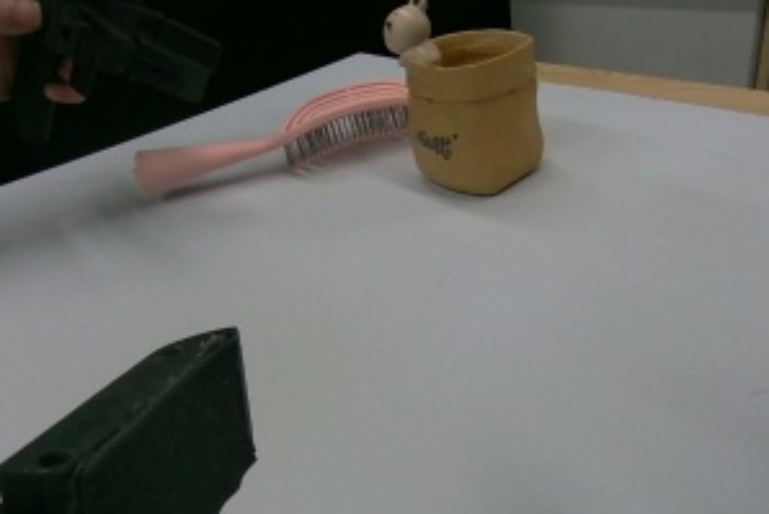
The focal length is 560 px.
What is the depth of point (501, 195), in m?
0.340
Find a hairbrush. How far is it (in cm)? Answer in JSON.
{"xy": [354, 114], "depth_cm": 42.3}
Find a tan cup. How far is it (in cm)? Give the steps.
Position in the image: (476, 130)
Edge pixels: (408, 120), (536, 107)
Apparent size = √((536 - 408)² + (120 - 107)²) = 129 px
Actual size ≈ 7.7 cm
Depth = focal length · actual size / apparent size = 560 · 7.7 / 129 = 33.4 cm
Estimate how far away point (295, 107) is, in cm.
55.2
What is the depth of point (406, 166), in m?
0.395
